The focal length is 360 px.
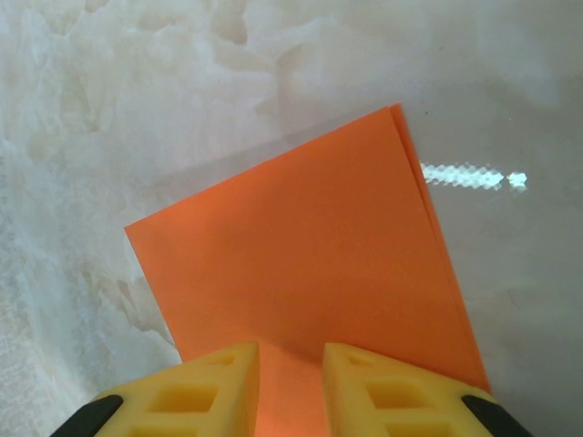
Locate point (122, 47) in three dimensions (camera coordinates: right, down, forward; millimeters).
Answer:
(-60, -62, 125)

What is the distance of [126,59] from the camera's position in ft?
0.41

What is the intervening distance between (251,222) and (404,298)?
0.147 ft

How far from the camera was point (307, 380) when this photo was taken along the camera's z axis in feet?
0.32

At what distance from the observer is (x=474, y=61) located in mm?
63

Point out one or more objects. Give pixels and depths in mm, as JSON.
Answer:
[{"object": "paper", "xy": [291, 350], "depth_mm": 98}]

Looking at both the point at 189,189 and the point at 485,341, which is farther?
the point at 189,189

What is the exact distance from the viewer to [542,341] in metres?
0.06

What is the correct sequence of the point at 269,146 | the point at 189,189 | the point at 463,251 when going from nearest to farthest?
the point at 463,251 → the point at 269,146 → the point at 189,189

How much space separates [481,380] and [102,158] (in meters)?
0.15

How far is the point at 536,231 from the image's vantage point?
0.06 m

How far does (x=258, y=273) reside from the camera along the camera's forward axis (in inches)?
3.98

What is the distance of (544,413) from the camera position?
0.07m

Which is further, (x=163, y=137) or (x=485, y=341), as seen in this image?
(x=163, y=137)

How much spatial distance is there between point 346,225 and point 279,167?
24mm

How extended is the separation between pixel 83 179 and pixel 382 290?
0.474 feet

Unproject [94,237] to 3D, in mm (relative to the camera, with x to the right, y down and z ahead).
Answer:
(-91, 7, 165)

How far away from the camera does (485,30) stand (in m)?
0.06
